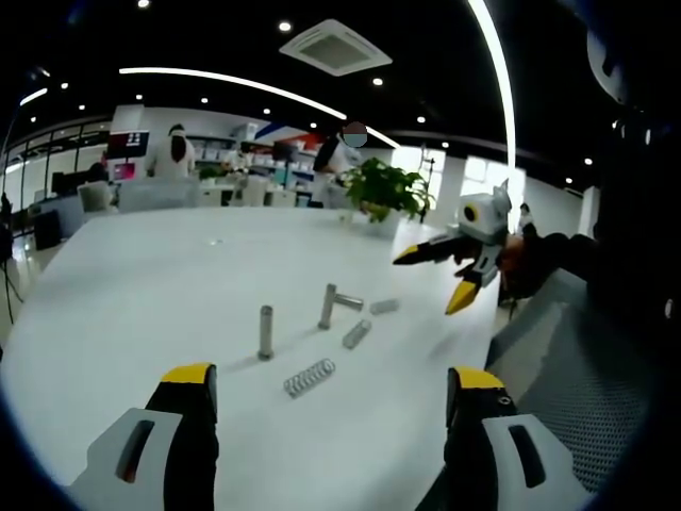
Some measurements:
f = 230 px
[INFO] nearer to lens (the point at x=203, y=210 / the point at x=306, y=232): the point at x=306, y=232
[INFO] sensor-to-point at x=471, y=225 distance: 28.7 cm
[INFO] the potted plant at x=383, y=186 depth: 84.5 cm
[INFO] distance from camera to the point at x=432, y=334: 29.6 cm
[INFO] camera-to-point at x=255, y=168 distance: 386.4 cm
